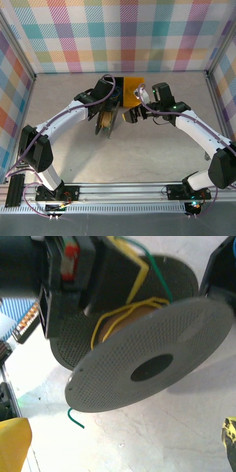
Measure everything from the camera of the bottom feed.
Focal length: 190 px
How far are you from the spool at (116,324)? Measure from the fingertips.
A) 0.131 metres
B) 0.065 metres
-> A
